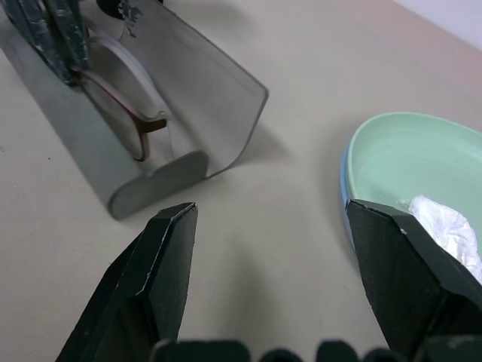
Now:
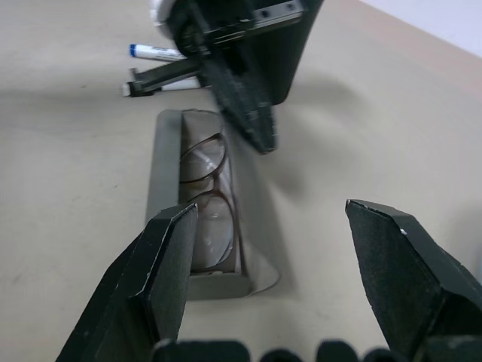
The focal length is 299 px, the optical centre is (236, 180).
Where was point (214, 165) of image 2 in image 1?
moved
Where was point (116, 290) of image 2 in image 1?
on the gripper
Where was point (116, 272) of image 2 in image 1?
on the gripper
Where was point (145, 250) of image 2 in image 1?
on the gripper
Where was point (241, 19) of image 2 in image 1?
out of view
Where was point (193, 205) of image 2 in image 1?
on the gripper
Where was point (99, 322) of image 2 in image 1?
on the gripper
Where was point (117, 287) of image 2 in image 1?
on the gripper
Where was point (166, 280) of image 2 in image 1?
on the gripper
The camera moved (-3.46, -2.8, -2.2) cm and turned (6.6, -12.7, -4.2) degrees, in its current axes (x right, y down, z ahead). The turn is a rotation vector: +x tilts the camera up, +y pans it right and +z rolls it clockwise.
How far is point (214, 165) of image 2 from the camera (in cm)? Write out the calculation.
Same point in image 1: it moved, so can't triangulate
Depth ~ 19.9 cm
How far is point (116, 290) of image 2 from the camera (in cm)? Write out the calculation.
Same point in image 1: it moves with the camera, so can't triangulate
Depth ~ 6.1 cm
